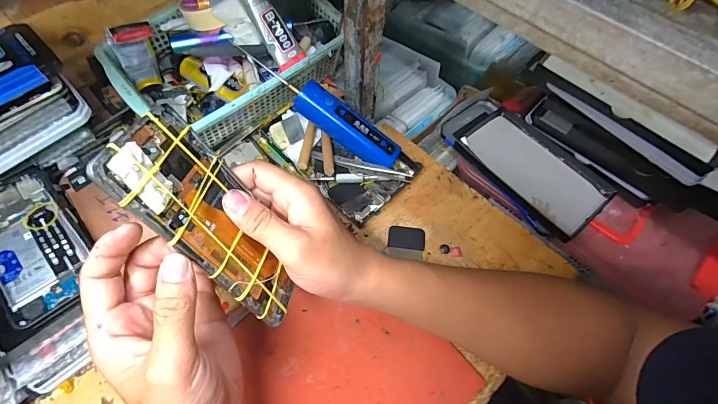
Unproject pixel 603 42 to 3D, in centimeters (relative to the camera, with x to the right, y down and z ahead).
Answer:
(15.6, -10.2, 23.3)

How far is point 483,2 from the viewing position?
27.3cm

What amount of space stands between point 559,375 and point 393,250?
17.9 cm

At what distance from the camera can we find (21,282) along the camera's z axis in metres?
0.31

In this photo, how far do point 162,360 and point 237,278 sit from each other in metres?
0.07

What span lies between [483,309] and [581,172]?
0.27m

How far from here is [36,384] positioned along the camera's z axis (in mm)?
312

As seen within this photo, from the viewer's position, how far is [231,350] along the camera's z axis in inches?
10.10

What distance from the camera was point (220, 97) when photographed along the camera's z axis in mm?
439

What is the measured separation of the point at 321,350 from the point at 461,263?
169 millimetres

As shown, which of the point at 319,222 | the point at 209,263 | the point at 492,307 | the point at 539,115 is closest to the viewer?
the point at 209,263

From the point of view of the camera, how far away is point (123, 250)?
215mm

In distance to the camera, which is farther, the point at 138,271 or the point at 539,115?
the point at 539,115

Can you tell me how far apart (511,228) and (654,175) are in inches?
6.25

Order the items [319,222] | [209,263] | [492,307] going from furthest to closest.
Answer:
[492,307] → [319,222] → [209,263]

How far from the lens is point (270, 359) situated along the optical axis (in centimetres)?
33.6

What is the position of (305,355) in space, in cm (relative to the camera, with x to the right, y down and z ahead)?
(-5.1, 14.4, 33.9)

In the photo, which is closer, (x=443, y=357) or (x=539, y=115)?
(x=443, y=357)

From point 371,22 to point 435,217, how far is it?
0.707ft

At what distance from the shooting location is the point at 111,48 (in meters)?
0.42

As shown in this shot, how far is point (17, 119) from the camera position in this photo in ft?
1.13

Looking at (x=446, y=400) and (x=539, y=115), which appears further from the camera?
(x=539, y=115)

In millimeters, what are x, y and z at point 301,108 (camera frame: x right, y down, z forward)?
(-65, -104, 394)
